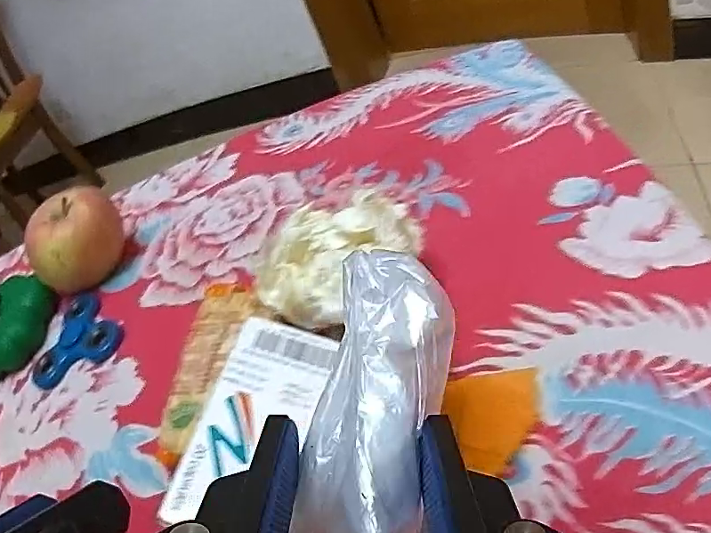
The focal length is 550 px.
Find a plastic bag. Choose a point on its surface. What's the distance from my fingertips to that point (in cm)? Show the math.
Where the fingertips would meet: at (366, 442), depth: about 12.9 cm
Plastic bag: at (357, 497), depth: about 10.8 cm
Ahead = object depth - fingertip depth = 10.8 - 12.9 = -2.1 cm
Right of the fingertips: about -0.2 cm
Down from the fingertips: about 0.6 cm
Distance = sqrt(ahead^2 + right^2 + down^2) = sqrt((-2.1)^2 + (-0.2)^2 + 0.6^2) = 2.2 cm
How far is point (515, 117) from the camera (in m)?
0.314
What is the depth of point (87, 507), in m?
0.142
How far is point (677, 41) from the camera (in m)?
1.207
